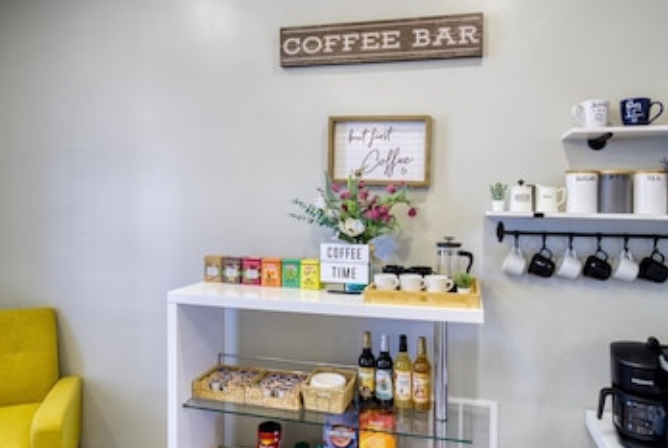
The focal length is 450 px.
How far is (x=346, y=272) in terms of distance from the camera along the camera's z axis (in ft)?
5.80

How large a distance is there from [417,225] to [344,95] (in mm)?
668

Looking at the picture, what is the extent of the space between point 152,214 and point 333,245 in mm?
1039

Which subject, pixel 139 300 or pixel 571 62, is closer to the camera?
pixel 571 62

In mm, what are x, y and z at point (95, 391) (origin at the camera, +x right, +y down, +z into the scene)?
(-1224, 847, 2414)

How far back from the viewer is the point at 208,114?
2154 millimetres

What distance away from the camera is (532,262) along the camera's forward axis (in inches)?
69.8

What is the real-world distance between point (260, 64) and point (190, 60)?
1.20 feet

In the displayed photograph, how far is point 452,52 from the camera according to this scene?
1816 mm

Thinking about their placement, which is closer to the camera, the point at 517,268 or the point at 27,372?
the point at 517,268

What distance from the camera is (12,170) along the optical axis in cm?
249

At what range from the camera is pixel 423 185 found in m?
1.89

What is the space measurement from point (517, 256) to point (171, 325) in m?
1.40

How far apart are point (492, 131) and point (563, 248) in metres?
0.55

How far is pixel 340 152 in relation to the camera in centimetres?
199

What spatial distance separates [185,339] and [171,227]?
2.03 feet

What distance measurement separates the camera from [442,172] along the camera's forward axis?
1890 millimetres

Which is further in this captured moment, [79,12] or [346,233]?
[79,12]

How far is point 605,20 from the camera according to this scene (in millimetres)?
1689

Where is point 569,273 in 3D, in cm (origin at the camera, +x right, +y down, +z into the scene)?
(91, 19, 171)

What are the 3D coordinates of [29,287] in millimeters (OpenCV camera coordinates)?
(-1634, 328, 2498)
